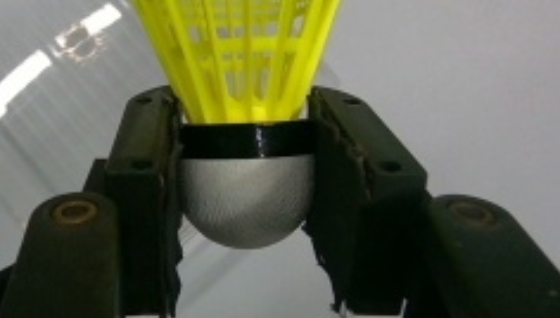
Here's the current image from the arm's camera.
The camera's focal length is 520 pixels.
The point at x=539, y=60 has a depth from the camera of 35 cm.
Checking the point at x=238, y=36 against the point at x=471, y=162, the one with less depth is the point at x=238, y=36.
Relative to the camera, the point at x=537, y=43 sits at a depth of 35 cm.
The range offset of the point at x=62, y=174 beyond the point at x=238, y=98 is 22 cm.
